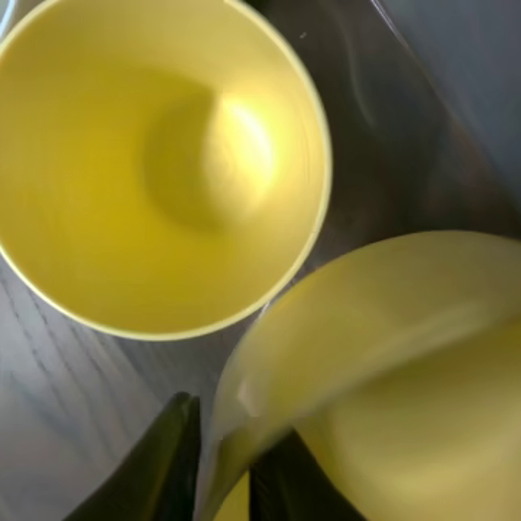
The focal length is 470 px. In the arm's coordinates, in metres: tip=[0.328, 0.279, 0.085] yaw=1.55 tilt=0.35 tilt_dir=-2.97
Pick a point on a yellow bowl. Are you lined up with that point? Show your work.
Yellow bowl: pixel (151, 154)
Going straight down, the gripper lands at: (235, 326)
Offset right in the picture ≈ -0.031 m
Offset up in the picture ≈ 0.066 m
Picture right, in the arm's axes = (cos(yaw), sin(yaw)) = (cos(1.55), sin(1.55)) = (0.021, 1.000)
Picture up, in the arm's axes = (-sin(yaw), cos(yaw)) = (-1.000, 0.021)
Move = offset right * picture right + offset up * picture up = -0.031 * (0.021, 1.000) + 0.066 * (-1.000, 0.021) = (-0.067, -0.030) m
New position = tip + move = (0.328, 0.279) + (-0.067, -0.030) = (0.261, 0.249) m
Length of the move = sqrt((-0.067)^2 + (-0.030)^2) = 0.073 m
Lined up (within 0.02 m)? 0.073 >= 0.02, so no
